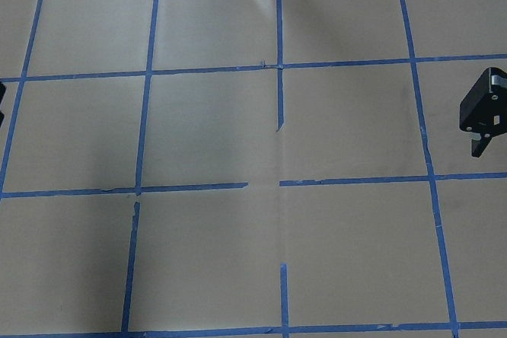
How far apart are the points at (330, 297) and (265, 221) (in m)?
0.159
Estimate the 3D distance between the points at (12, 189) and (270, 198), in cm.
44.2
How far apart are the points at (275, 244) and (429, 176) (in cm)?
27.7
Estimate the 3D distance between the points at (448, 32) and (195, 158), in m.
0.526
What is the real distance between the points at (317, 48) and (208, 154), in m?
0.293
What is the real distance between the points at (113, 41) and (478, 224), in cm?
74.7
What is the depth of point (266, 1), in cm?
104.2
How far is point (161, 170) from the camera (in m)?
0.906
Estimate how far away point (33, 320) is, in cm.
80.5
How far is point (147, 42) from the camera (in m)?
1.026
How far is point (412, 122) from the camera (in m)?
0.916
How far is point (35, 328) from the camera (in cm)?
80.4
